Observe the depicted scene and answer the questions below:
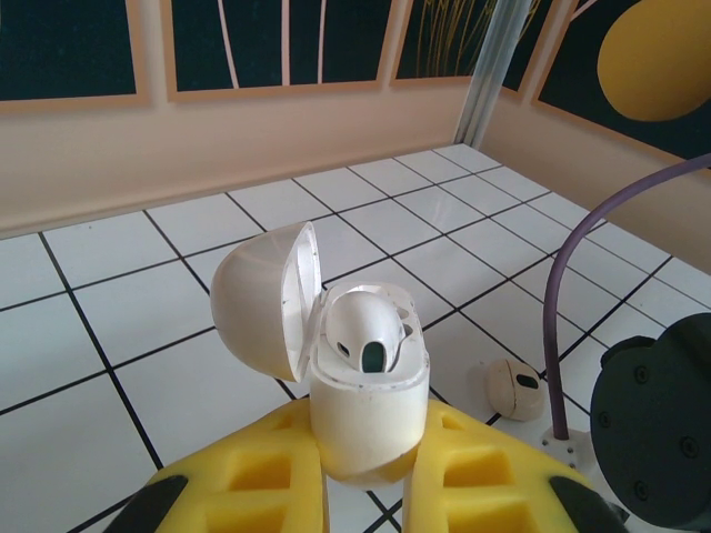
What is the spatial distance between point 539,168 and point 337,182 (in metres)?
0.417

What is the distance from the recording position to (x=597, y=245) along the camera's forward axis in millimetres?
616

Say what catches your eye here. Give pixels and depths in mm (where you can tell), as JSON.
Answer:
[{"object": "white charging case", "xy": [371, 406], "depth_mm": 66}, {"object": "lid", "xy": [262, 298], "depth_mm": 66}, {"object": "purple cable", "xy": [556, 280]}]

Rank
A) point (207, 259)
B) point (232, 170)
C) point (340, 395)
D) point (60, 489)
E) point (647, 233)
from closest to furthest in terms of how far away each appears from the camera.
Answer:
point (340, 395)
point (60, 489)
point (207, 259)
point (232, 170)
point (647, 233)

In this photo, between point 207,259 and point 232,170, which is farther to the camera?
point 232,170

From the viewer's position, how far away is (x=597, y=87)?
705 millimetres

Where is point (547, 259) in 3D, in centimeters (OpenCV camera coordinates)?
(24.8, -1.2, 56.1)

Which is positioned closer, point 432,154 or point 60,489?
point 60,489

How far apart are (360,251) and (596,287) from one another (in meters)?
0.291

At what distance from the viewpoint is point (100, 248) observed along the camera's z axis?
1.400 feet

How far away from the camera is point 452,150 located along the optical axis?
0.806 meters

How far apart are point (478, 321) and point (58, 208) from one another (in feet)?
1.516

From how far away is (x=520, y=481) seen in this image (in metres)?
0.062

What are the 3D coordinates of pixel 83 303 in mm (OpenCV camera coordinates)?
(-228, 29, 369)

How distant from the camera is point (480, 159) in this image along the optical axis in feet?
2.609

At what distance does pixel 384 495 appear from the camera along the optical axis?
0.943ft

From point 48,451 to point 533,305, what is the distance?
0.446 metres

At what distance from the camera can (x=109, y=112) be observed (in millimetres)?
452
